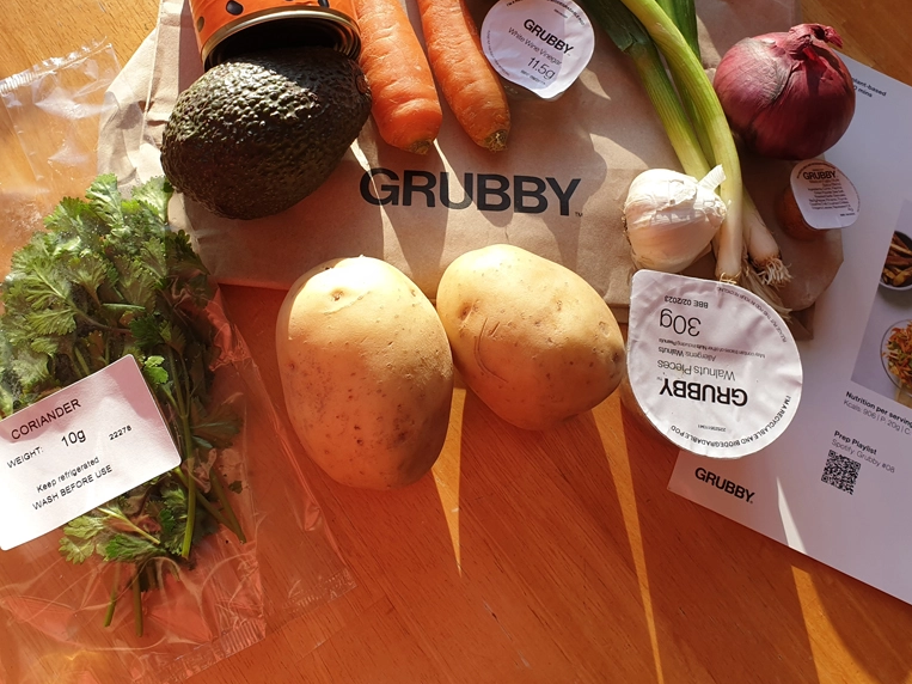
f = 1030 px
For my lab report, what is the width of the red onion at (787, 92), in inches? 2.7
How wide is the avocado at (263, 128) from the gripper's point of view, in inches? 2.7
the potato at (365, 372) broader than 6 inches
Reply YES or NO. NO
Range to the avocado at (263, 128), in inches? 17.3
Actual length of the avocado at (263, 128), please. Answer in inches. 3.8
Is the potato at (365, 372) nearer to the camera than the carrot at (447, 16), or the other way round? potato
